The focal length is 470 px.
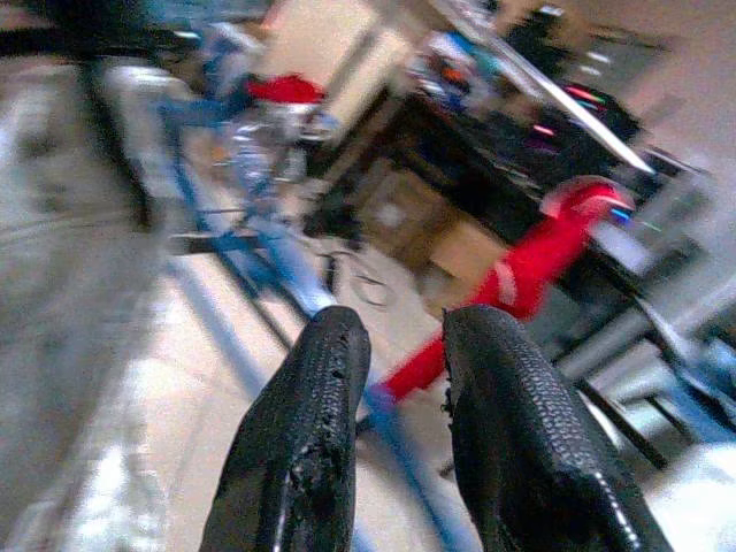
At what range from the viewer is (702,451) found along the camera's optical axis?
1.585 ft

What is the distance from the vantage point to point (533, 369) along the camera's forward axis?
68 mm

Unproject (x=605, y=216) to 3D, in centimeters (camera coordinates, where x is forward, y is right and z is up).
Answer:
(94.8, 49.3, 11.0)

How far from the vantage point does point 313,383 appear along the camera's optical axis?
0.223 ft

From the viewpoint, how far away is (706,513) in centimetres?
40.8

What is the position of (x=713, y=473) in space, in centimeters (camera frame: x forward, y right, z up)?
(45.3, 34.3, -20.2)

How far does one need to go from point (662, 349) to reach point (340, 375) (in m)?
0.913

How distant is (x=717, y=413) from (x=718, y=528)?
0.188 m

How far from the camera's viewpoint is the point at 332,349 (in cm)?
7.6

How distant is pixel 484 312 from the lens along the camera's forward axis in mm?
88

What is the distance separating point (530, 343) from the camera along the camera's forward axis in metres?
0.078

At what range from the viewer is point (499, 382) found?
69 mm

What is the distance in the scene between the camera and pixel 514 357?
0.071 metres

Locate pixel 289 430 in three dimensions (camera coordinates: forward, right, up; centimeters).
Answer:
(6.1, -1.0, -2.1)
